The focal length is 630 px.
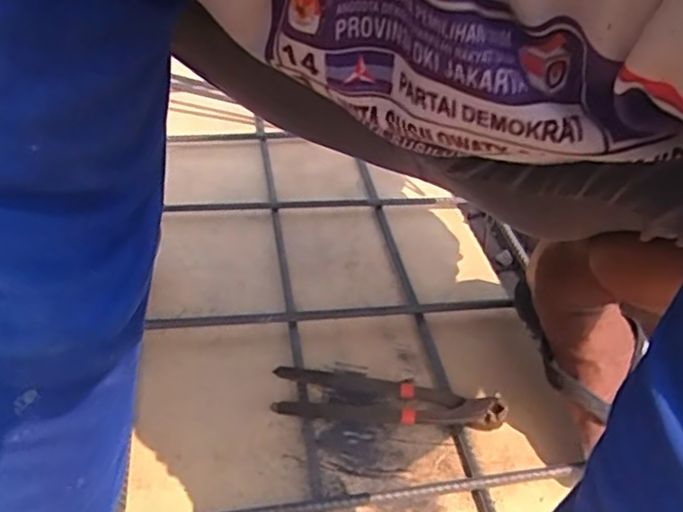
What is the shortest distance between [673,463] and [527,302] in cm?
47.0

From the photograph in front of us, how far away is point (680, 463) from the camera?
0.674ft

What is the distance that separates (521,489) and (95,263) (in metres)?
0.429

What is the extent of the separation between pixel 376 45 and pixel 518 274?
67.7 cm

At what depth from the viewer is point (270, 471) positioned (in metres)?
0.555

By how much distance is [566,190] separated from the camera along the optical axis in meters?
0.385

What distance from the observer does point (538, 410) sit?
67.2cm

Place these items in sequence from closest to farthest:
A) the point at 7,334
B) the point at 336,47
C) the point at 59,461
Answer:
the point at 336,47, the point at 7,334, the point at 59,461

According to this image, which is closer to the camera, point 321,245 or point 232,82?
point 232,82

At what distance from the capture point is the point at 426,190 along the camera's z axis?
2.915ft

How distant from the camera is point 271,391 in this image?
617 millimetres

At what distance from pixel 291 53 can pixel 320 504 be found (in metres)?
0.377

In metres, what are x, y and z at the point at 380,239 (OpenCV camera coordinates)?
(0.051, -0.022, 0.819)

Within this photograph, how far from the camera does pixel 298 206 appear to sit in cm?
84.2

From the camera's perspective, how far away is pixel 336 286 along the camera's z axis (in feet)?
2.427

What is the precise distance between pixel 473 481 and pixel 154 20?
453mm

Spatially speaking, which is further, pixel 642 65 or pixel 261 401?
pixel 261 401

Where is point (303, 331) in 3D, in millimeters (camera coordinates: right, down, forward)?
(-41, 81, 675)

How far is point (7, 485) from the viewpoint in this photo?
32.0cm

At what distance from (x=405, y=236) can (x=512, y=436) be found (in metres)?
0.298

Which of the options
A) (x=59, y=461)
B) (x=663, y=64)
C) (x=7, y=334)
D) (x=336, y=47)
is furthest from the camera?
(x=59, y=461)

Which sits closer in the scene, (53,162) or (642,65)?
(642,65)

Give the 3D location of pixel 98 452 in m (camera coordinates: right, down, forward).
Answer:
(-0.138, 0.111, 0.356)
